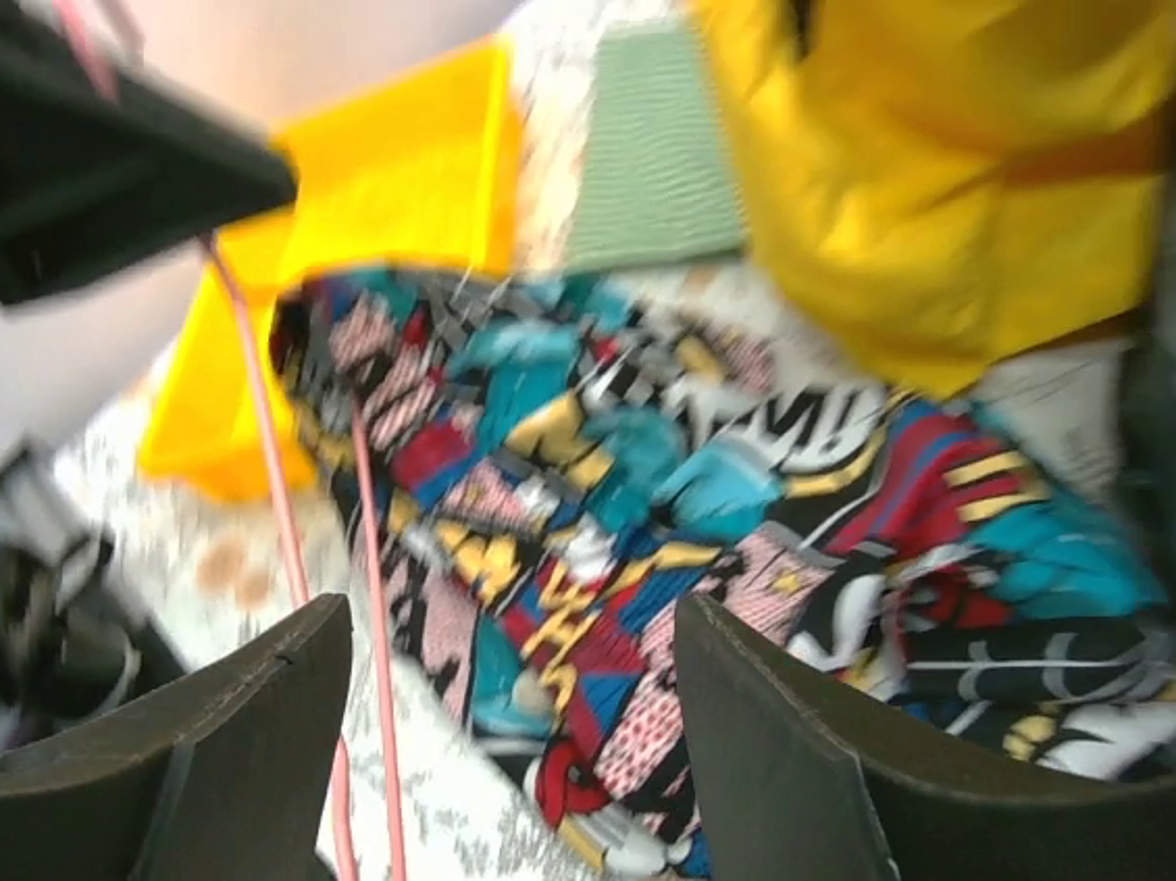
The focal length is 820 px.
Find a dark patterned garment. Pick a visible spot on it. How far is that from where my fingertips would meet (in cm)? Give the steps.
Where the fingertips would meet: pixel (511, 614), depth ≈ 14.9 cm
Dark patterned garment: pixel (594, 457), depth ≈ 38.9 cm
Forward = object depth - fingertip depth = 38.9 - 14.9 = 24.0 cm
Right of the fingertips ≈ 3.7 cm
Down from the fingertips ≈ -4.4 cm
Distance = √(forward² + right² + down²) = √(24.0² + 3.7² + (-4.4)²) = 24.7 cm
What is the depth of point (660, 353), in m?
0.44
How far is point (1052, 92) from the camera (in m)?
0.31
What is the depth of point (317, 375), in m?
0.42
